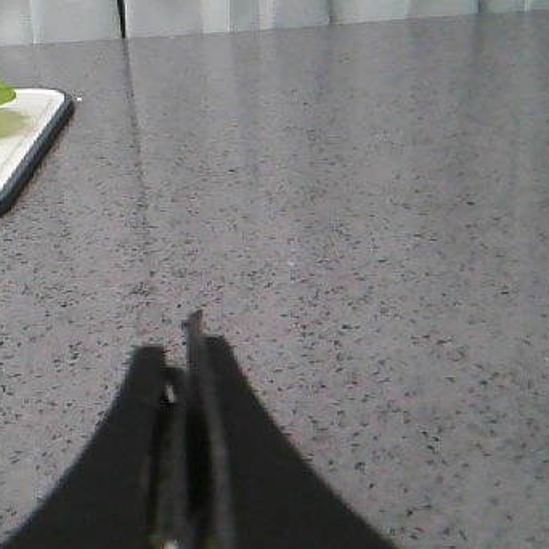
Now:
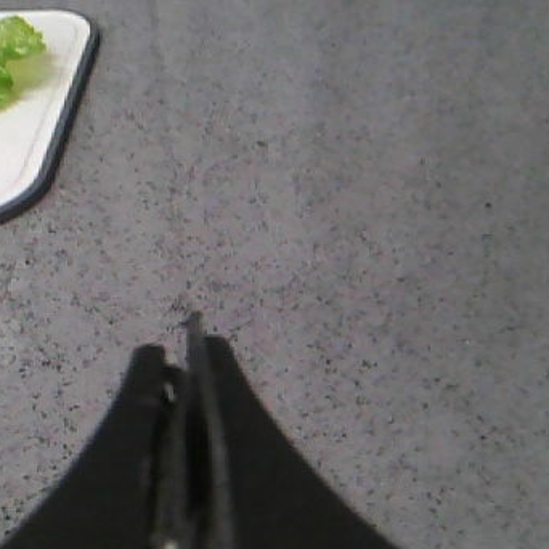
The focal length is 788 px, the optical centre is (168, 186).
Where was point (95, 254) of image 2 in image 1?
[52, 255]
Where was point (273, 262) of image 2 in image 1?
[244, 252]
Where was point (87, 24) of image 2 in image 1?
[61, 95]
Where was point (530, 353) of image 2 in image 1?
[529, 312]
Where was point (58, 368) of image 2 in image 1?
[0, 344]
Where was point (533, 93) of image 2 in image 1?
[507, 127]
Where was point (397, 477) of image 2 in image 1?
[386, 420]
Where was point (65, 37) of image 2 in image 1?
[38, 104]
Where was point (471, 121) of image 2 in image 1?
[446, 147]
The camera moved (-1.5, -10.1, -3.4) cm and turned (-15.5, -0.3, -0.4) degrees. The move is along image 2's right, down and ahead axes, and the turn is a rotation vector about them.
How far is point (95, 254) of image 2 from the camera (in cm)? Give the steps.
Match in image 1: (52, 255)
Lens distortion: small
Corrected for the turn = (52, 255) rotated by (15.5, 0.3, 0.4) degrees = (55, 39)
Shift in y = 39 - 254 = -215 px
Pixels from centre = 39 - 186 = -147 px
Depth = (focal length × move down - pixels from centre × move ahead) / shift = (788 × (-10.1) - (-147) × (-3.4)) / (-215) = (-7958.8 - 499.8) / (-215) = -8458.6 / (-215) = 39.3 cm
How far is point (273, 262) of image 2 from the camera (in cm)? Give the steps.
Match in image 1: (244, 252)
Lens distortion: small
Corrected for the turn = (244, 252) rotated by (15.5, 0.3, 0.4) degrees = (250, 37)
Shift in y = 37 - 262 = -225 px
Pixels from centre = 37 - 186 = -149 px
Depth = (focal length × move down - pixels from centre × move ahead) / shift = (788 × (-10.1) - (-149) × (-3.4)) / (-225) = (-7958.8 - 506.6) / (-225) = -8465.4 / (-225) = 37.6 cm
